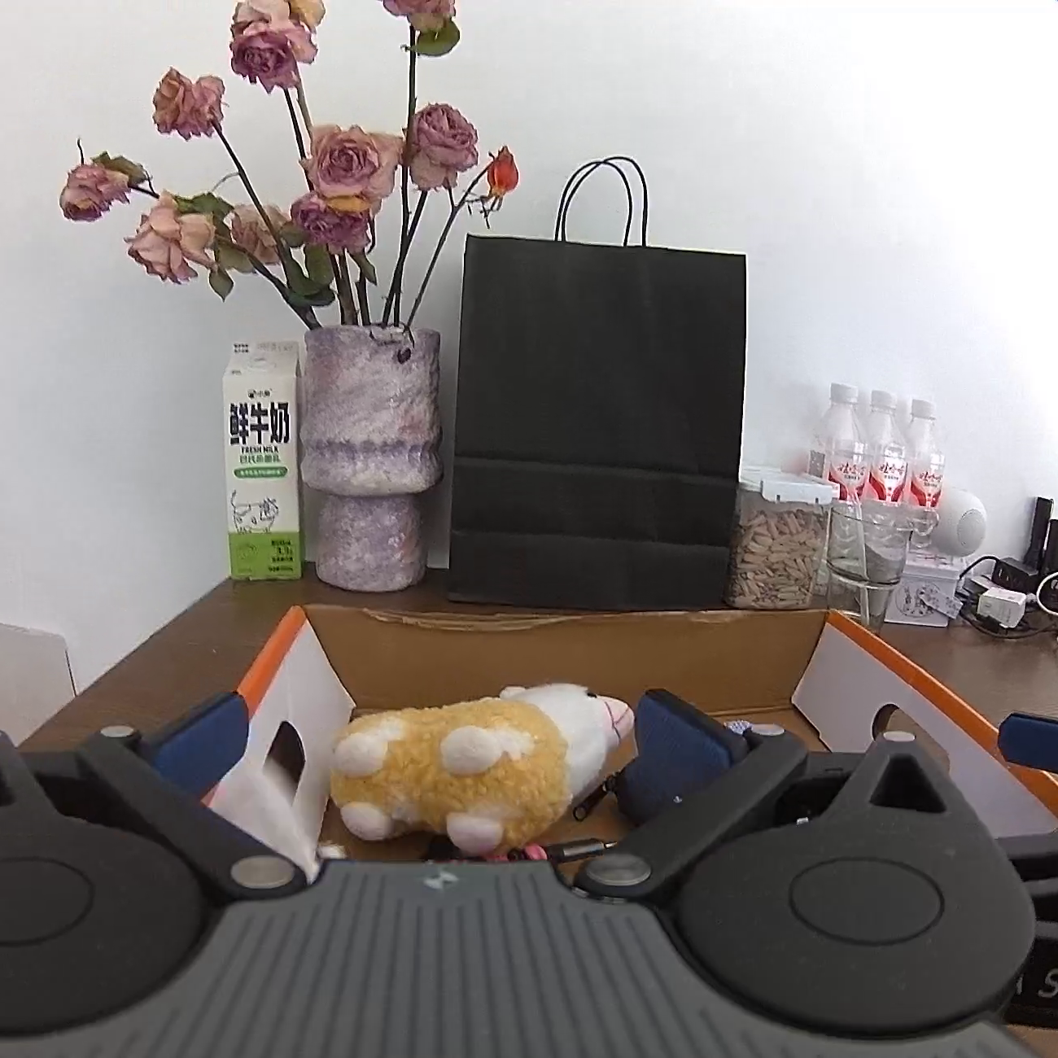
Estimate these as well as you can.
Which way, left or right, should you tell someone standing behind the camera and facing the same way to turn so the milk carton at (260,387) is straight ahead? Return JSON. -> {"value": "left"}
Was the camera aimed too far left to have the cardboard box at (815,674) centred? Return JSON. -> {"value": "yes"}
